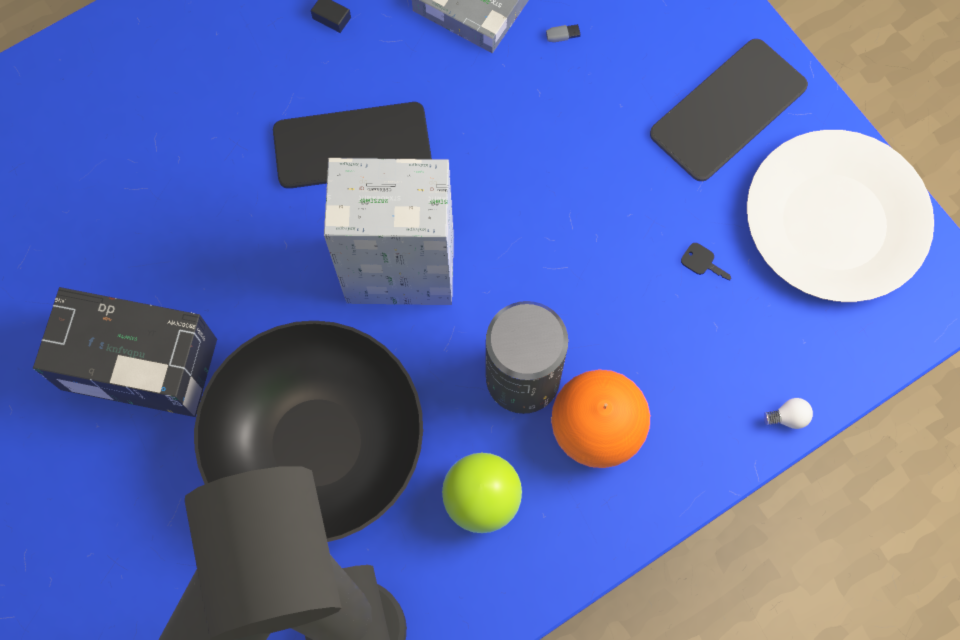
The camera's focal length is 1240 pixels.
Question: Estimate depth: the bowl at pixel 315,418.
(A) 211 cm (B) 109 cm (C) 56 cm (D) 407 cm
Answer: (B) 109 cm

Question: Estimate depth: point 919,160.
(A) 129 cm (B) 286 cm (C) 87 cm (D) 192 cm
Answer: (D) 192 cm

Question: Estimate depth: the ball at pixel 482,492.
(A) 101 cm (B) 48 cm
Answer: (A) 101 cm

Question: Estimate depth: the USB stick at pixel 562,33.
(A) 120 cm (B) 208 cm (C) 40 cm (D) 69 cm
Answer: (A) 120 cm

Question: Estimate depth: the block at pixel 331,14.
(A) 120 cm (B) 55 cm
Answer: (A) 120 cm

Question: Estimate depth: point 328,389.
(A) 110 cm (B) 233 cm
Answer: (A) 110 cm

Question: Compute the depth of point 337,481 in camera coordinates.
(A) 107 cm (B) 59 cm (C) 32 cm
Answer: (A) 107 cm

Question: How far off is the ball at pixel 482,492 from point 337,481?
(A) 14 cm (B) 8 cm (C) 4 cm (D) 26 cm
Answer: (A) 14 cm

